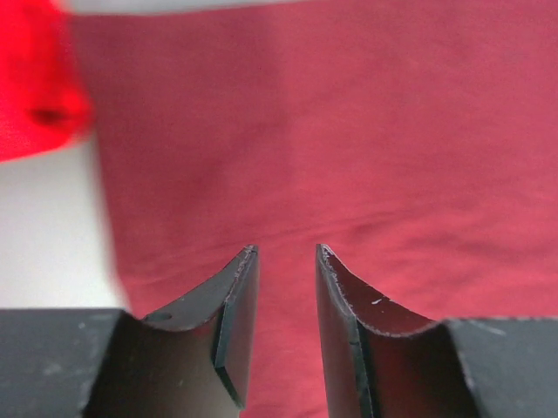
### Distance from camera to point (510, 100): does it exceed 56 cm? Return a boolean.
false

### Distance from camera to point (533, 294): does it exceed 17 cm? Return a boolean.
true

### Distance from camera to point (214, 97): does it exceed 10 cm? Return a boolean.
true

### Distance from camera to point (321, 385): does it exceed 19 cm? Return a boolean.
true

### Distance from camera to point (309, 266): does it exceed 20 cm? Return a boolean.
true

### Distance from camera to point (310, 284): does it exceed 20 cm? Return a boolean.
true

